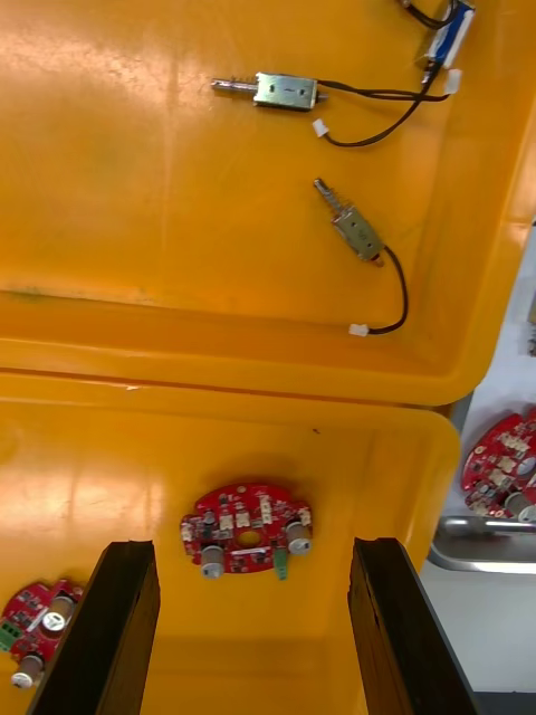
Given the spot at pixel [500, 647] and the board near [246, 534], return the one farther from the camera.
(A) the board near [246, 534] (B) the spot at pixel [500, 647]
(B)
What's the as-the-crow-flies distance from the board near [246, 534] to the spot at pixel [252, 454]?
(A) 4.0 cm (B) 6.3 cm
(B)
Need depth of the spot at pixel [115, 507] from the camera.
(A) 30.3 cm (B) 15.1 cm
(A)
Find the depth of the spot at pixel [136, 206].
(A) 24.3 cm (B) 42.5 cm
(A)
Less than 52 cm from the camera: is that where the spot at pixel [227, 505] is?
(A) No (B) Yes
(B)
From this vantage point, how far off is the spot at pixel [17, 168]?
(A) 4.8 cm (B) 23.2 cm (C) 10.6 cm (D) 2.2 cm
(B)
